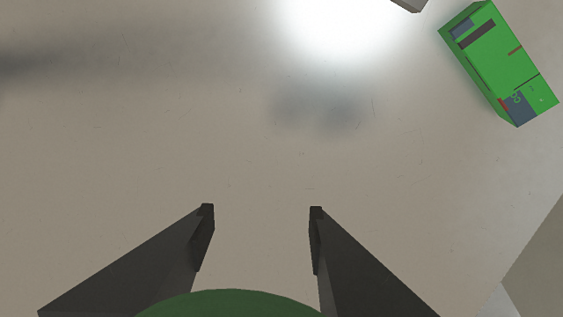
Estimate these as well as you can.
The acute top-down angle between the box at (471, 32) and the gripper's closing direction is 46°.
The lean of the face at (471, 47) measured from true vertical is 90°.
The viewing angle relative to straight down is 26°.
